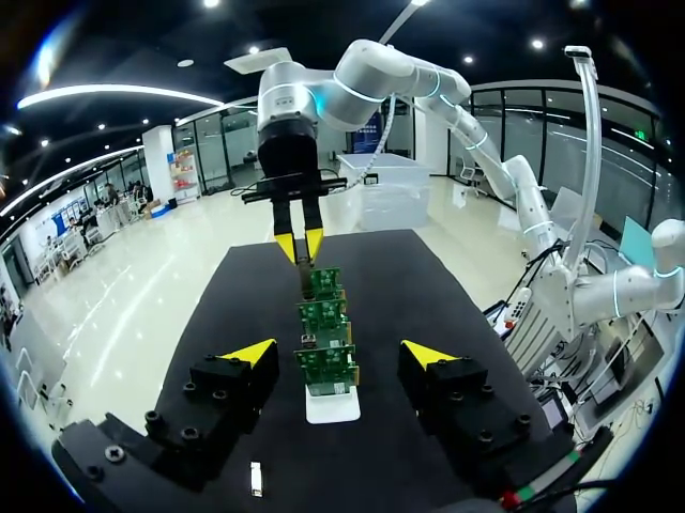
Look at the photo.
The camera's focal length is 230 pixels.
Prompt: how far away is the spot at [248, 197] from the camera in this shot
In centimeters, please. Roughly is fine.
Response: Roughly 27 centimeters

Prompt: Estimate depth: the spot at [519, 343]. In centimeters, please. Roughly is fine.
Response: Roughly 58 centimeters

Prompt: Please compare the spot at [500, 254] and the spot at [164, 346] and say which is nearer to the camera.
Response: The spot at [164, 346]

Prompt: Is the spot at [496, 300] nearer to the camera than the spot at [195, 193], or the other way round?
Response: The spot at [496, 300]

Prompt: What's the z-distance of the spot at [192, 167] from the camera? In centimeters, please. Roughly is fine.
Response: Roughly 456 centimeters

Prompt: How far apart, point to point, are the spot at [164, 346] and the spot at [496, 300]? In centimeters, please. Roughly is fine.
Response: Roughly 265 centimeters

